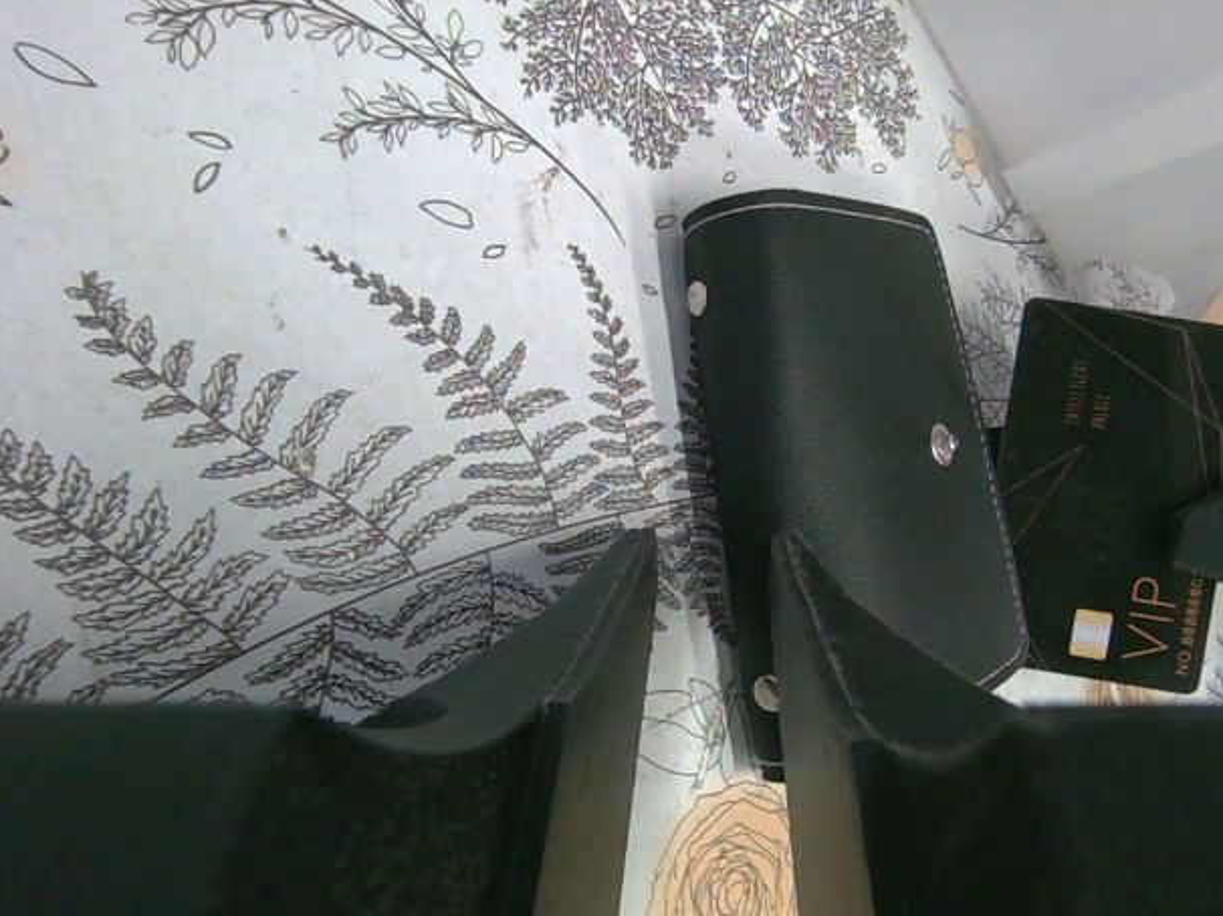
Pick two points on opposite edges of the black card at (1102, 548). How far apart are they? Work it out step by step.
True span: about 8.3 cm
Edges: (1081, 674), (1142, 316)
Span in the image = sqrt((1142 - 1081)^2 + (674 - 316)^2) = 363 px
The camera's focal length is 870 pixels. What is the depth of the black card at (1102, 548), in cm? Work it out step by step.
Distance from the camera = focal length * true span / span in the image = 870 * 8.3 / 363 = 19.9 cm
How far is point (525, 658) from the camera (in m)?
0.090
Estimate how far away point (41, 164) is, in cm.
10.5
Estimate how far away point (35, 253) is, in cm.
10.4
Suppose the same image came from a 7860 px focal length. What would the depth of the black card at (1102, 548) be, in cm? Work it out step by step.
Distance from the camera = focal length * true span / span in the image = 7860 * 8.3 / 363 = 179.7 cm
